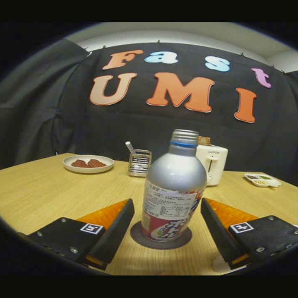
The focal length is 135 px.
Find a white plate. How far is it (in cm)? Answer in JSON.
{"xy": [88, 163], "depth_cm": 47.9}
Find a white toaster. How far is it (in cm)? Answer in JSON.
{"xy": [212, 163], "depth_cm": 41.6}
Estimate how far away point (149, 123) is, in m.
0.739
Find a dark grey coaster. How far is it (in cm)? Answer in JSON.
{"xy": [143, 240], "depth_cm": 16.4}
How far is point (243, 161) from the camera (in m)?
0.722
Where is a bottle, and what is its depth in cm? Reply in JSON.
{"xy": [174, 188], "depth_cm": 12.9}
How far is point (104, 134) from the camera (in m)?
0.776
